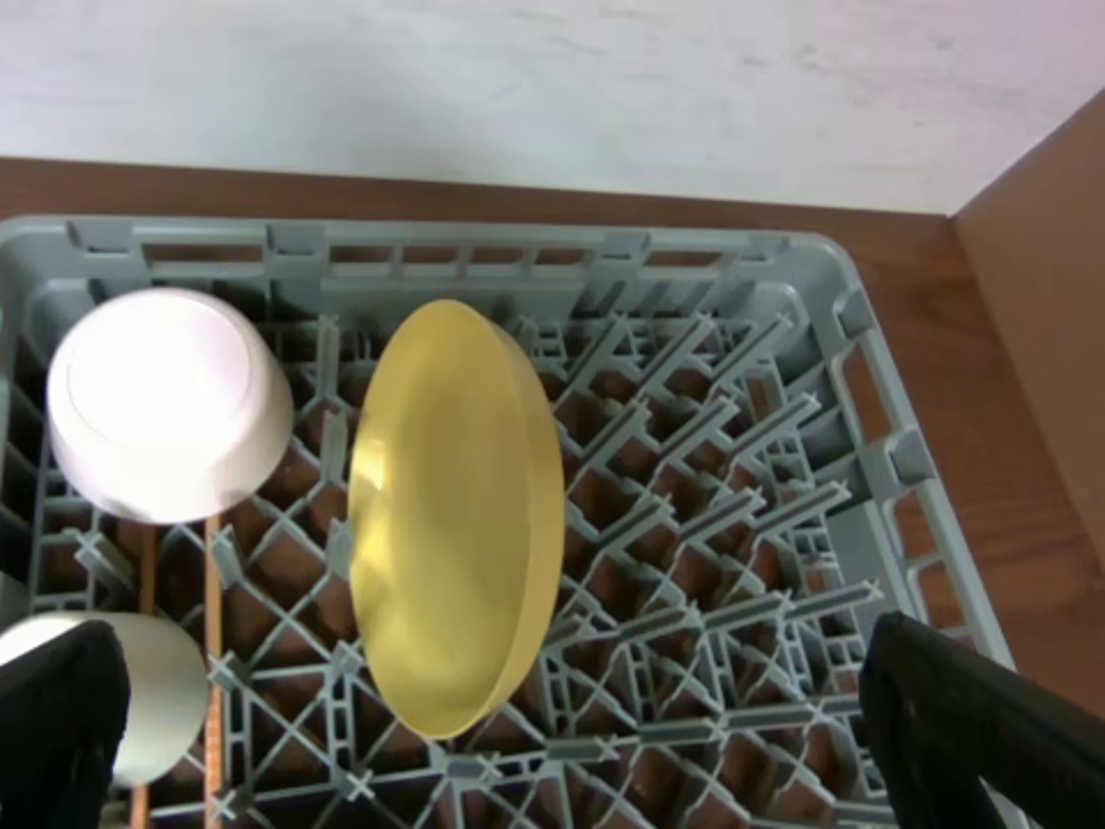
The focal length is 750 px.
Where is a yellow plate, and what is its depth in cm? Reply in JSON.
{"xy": [456, 519], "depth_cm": 34.9}
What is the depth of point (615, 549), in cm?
43.8
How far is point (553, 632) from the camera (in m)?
0.408
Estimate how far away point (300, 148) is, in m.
0.509
